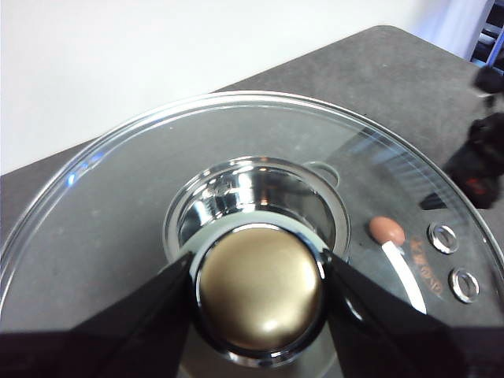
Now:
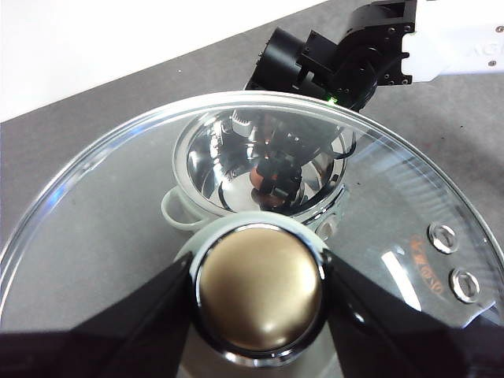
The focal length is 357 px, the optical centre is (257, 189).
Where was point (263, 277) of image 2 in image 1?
moved
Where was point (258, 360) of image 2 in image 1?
moved
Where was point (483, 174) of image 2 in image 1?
hidden
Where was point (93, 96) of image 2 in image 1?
hidden
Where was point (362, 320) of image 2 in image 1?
on the gripper
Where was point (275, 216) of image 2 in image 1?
moved
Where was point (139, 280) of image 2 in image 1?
hidden
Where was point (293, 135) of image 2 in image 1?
hidden
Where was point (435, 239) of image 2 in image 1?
moved
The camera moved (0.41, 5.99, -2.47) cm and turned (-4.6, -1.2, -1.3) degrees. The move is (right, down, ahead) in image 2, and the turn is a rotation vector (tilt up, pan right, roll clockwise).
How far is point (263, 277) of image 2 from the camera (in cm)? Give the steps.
In image 1: it moved, so can't triangulate
Depth by eye ~ 10.5 cm
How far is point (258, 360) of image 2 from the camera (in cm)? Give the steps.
In image 1: it moved, so can't triangulate
Depth by eye ~ 9.9 cm
